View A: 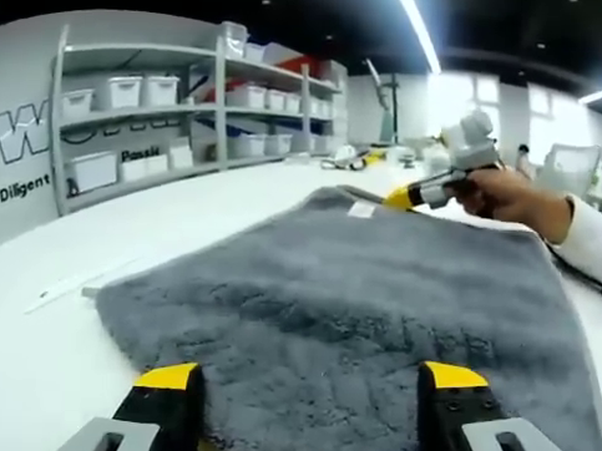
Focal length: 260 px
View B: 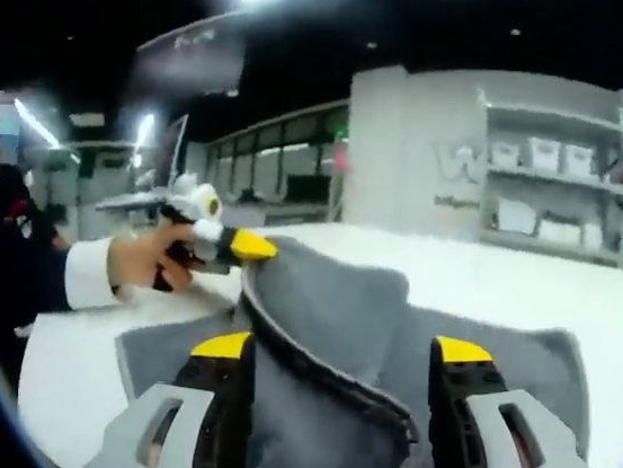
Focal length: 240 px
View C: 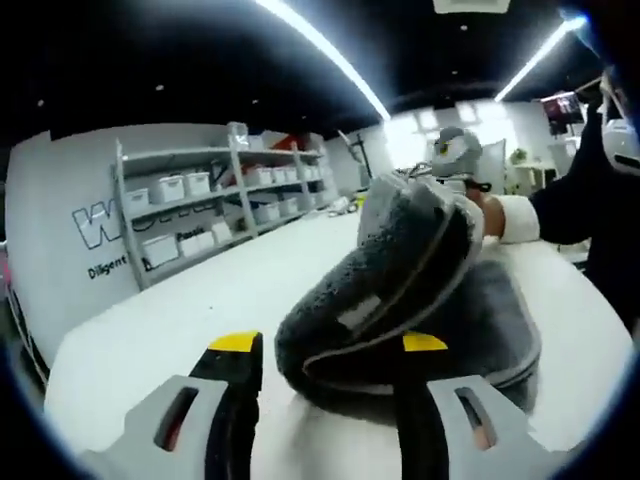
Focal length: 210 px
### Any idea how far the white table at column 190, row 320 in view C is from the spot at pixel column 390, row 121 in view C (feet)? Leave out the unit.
20.0

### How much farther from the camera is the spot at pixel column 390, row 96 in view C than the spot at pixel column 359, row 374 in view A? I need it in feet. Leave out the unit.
12.4

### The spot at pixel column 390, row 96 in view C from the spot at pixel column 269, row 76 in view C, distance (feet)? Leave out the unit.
9.7

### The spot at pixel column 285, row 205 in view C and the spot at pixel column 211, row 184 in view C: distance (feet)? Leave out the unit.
4.1

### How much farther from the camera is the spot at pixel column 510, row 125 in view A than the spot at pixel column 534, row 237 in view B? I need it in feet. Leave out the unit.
7.8

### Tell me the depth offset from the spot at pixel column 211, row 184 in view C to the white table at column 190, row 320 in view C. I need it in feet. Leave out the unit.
-7.8

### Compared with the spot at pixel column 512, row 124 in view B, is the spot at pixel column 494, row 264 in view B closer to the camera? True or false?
true

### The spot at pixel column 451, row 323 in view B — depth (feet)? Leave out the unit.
0.8

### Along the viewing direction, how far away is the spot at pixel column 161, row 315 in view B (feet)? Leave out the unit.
0.8

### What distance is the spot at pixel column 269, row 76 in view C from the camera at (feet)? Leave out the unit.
7.5

